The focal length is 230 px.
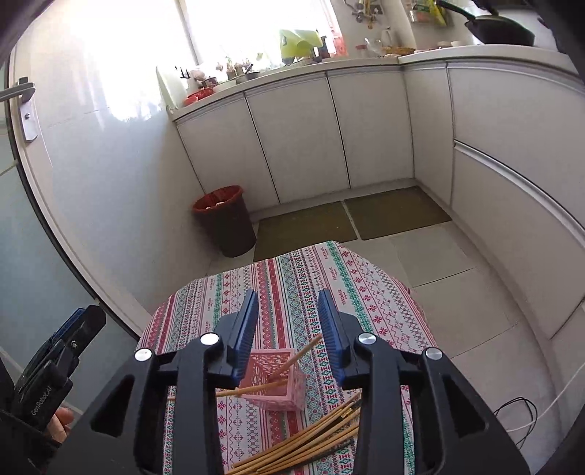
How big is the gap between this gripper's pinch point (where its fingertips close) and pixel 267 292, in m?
0.398

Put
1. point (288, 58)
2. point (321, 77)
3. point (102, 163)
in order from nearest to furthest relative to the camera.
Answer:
point (102, 163) → point (321, 77) → point (288, 58)

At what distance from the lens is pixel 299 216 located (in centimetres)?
127.6

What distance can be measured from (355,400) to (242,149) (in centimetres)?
113.2

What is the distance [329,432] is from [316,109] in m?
1.171

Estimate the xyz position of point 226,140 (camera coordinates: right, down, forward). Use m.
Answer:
(-0.316, -0.519, 1.046)

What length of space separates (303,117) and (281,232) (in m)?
0.611

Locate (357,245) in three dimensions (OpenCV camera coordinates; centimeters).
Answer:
(30.3, 1.9, 96.4)

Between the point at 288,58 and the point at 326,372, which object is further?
the point at 288,58

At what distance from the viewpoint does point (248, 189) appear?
4.002 ft

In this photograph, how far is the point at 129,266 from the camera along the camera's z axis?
59.5 centimetres

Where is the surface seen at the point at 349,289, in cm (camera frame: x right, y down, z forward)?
(13.1, 10.4, 46.2)

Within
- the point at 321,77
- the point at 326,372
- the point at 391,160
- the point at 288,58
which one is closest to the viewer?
the point at 326,372

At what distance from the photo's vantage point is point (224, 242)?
109.4 cm

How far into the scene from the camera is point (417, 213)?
1011mm

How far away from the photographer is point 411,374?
0.061 meters

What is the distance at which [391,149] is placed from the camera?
106.0cm

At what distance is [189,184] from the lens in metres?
1.080

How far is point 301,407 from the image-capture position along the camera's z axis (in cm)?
27.1

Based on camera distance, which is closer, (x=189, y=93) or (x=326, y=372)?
(x=326, y=372)

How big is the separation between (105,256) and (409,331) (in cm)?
77.9

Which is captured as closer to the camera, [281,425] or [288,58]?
[281,425]

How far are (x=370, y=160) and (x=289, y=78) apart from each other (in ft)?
1.998

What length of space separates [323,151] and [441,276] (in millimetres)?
814

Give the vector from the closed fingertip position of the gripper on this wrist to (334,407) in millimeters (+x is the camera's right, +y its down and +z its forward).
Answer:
(71, 223, 147)

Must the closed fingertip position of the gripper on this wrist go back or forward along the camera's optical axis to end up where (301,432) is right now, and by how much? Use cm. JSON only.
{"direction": "forward", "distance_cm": 12.0}

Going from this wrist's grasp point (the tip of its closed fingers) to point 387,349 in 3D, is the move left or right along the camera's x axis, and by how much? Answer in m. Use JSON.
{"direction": "right", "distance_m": 0.035}
